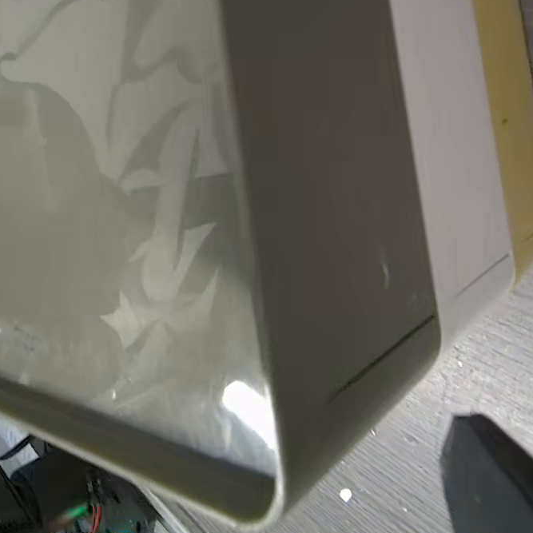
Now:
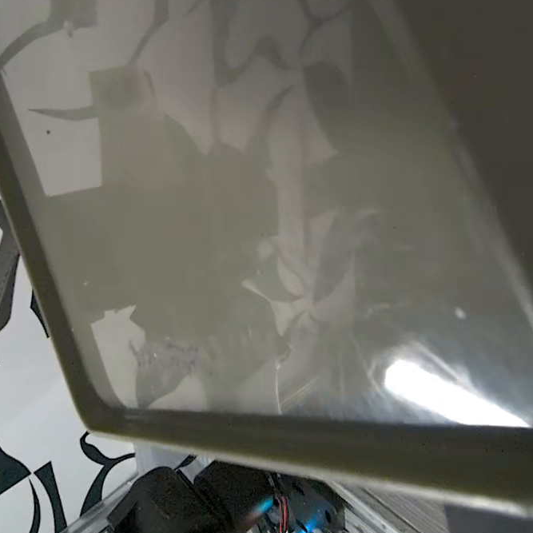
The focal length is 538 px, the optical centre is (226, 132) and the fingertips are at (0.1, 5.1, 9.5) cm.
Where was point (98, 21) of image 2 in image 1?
out of view
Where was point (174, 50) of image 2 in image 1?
[82, 33]
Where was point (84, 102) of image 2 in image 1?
out of view
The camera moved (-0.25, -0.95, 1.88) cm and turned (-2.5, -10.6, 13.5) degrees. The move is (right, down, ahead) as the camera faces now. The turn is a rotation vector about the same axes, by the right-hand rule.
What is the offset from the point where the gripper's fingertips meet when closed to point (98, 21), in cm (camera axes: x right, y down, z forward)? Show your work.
In image 1: out of view, so can't triangulate
Depth by eye ~ 13.9 cm
Right of the camera ~ -3.3 cm
Down from the camera ~ -2.7 cm
Offset = (right, down, depth) - fingertips = (-3.3, -2.7, 13.9) - (0.1, 5.1, 9.5) = (-3.4, -7.8, 4.4) cm
Is that point where the fingertips would close? no
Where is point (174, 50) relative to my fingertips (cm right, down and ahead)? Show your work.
In image 1: (82, 33)
Lens distortion: small, but non-square pixels can throw off triangulation
Depth by eye ~ 12.0 cm
Right of the camera = (x - centre x) * depth / focal length = (174 - 226) * 12.0 / 538 = -1.2 cm
Down from the camera = (y - centre y) * depth / focal length = (50 - 132) * 12.0 / 538 = -1.8 cm
Offset = (right, down, depth) - fingertips = (-1.2, -1.8, 12.0) - (0.1, 5.1, 9.5) = (-1.3, -6.9, 2.5) cm
Is that point where the fingertips would close? no
